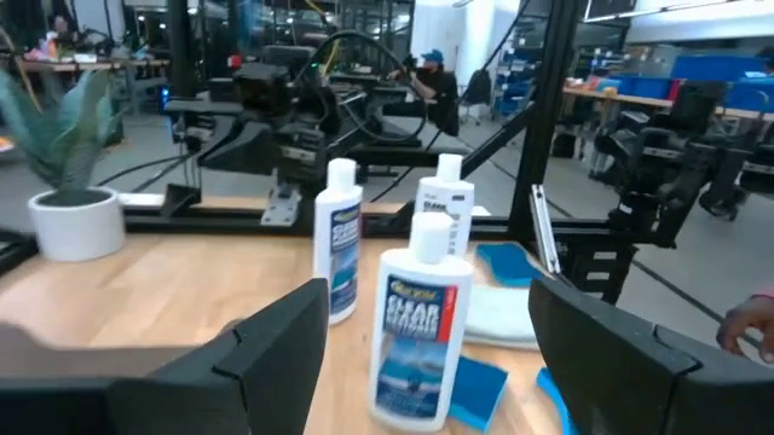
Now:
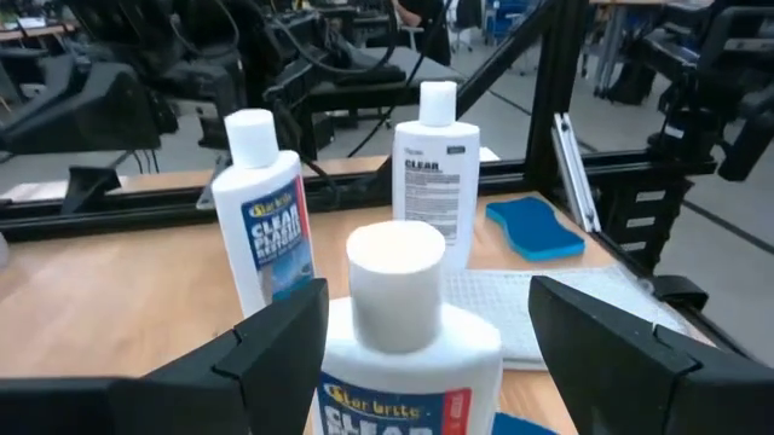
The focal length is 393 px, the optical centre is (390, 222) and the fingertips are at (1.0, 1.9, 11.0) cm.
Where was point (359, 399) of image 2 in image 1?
[408, 288]
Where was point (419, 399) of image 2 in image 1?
[435, 288]
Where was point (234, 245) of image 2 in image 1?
[321, 236]
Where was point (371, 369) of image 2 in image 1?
[417, 271]
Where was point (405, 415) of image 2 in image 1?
[428, 297]
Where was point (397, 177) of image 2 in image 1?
[417, 212]
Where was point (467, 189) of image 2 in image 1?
[462, 225]
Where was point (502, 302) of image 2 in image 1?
[482, 304]
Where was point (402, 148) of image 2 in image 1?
[423, 193]
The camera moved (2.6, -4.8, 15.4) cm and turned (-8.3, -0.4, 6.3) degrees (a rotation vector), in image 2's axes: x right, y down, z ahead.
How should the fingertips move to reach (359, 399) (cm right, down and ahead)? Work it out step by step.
In image 1: (408, 288)
Lens distortion: small
Corrected for the turn = (408, 288) rotated by (8.3, 0.4, -6.3) degrees = (414, 228)
Shift in y = 228 - 399 = -171 px
Pixels from centre = 228 - 222 = 6 px
Depth = (focal length * move down - pixels from centre * move ahead) / shift = (393 * (-4.8) - 6 * 15.4) / (-171) = (-1886.4 - 92.4) / (-171) = -1978.8 / (-171) = 11.6 cm
Right of the camera = (x - centre x) * depth / focal length = (359 - 390) * 11.6 / 393 = -0.9 cm
Down from the camera = (y - centre y) * depth / focal length = (399 - 222) * 11.6 / 393 = 5.2 cm
Offset = (right, down, depth) - fingertips = (-0.9, 5.2, 11.6) - (1.0, 1.9, 11.0) = (-1.9, 3.3, 0.6) cm
Would closing now pinch that exact spot? no
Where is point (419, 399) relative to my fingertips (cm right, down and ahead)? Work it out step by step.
In image 1: (435, 288)
Lens distortion: small
Corrected for the turn = (435, 288) rotated by (8.3, 0.4, -6.3) degrees = (441, 225)
Shift in y = 225 - 399 = -174 px
Pixels from centre = 225 - 222 = 3 px
Depth = (focal length * move down - pixels from centre * move ahead) / shift = (393 * (-4.8) - 3 * 15.4) / (-174) = (-1886.4 - 46.2) / (-174) = -1932.6 / (-174) = 11.1 cm
Right of the camera = (x - centre x) * depth / focal length = (419 - 390) * 11.1 / 393 = 0.8 cm
Down from the camera = (y - centre y) * depth / focal length = (399 - 222) * 11.1 / 393 = 5.0 cm
Offset = (right, down, depth) - fingertips = (0.8, 5.0, 11.1) - (1.0, 1.9, 11.0) = (-0.2, 3.1, 0.1) cm
Would closing now pinch that exact spot? no
